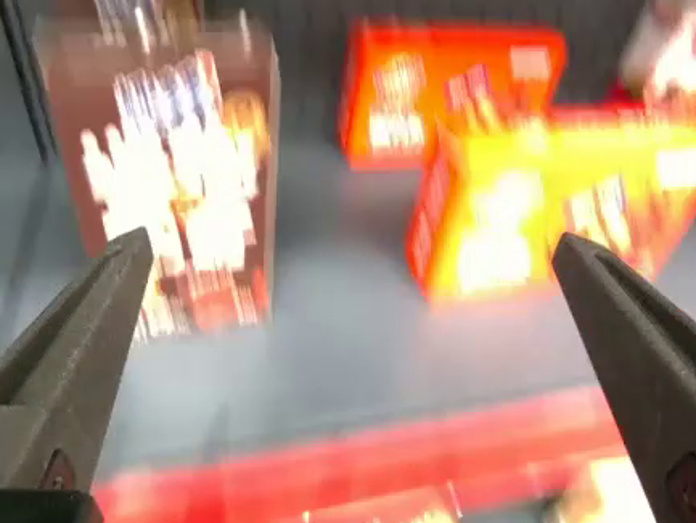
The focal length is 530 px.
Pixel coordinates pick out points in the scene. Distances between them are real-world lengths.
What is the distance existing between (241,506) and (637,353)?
0.206 m

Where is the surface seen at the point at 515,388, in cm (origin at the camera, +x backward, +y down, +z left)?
(-29.1, 7.0, -9.1)

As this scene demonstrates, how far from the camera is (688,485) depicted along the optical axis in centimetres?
8.1

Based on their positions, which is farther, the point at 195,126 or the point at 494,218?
the point at 494,218

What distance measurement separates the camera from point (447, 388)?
28.6 centimetres

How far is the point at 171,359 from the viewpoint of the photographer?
0.279 metres

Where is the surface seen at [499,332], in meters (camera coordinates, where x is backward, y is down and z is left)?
(-0.323, 0.043, -0.091)

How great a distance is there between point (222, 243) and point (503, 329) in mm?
177

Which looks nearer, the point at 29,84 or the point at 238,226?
the point at 238,226

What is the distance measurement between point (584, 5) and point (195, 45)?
0.426m

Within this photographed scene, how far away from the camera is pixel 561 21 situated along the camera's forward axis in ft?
1.661

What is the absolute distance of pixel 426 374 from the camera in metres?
0.292

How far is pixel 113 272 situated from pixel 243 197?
178 millimetres

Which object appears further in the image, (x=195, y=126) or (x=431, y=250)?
(x=431, y=250)

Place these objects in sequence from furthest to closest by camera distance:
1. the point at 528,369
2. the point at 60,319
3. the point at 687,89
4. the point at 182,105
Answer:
the point at 687,89
the point at 528,369
the point at 182,105
the point at 60,319

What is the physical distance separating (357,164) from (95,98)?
10.89 inches

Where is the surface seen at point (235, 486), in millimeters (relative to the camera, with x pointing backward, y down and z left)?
(-241, 106, 53)

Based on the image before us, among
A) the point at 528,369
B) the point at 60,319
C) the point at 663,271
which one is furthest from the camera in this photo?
the point at 663,271

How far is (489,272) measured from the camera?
13.52 inches

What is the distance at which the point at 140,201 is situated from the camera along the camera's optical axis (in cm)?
25.7

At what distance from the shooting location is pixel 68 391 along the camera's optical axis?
0.078 meters

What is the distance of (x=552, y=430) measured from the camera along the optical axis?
0.287 m

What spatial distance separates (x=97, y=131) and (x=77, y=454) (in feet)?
0.602
